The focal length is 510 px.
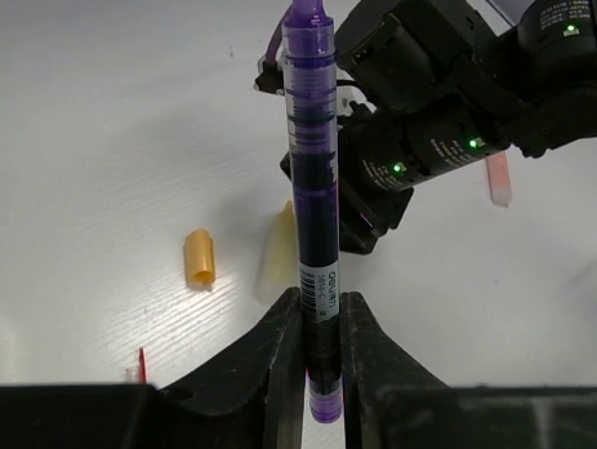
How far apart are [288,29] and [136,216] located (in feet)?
1.21

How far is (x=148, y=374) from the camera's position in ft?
1.22

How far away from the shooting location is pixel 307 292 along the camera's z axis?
0.12 meters

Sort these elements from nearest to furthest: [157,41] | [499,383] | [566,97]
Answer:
[566,97]
[499,383]
[157,41]

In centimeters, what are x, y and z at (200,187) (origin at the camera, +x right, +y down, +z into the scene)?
(-8.7, -3.3, 46.5)

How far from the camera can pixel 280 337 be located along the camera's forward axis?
104 mm

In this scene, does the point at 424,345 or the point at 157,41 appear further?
the point at 157,41

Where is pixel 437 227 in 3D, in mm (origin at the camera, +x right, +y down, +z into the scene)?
(145, 3, 516)

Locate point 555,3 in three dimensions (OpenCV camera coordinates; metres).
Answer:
(0.135, -0.117, 0.257)

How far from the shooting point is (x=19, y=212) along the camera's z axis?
1.348 ft

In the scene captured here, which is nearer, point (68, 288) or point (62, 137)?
point (68, 288)

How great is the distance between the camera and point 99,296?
393mm

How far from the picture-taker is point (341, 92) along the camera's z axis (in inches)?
14.73

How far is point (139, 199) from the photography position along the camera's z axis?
44.4 centimetres

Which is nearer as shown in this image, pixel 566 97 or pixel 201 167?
pixel 566 97

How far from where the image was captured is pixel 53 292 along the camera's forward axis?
0.39 meters

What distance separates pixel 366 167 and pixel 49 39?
348 mm

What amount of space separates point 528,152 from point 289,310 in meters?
0.22

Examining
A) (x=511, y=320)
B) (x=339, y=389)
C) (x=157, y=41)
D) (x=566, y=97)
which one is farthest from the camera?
(x=157, y=41)

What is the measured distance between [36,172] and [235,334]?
0.689 ft

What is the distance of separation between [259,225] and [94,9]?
28.9cm

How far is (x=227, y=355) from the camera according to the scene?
9.5 cm

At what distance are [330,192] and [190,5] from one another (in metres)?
0.54
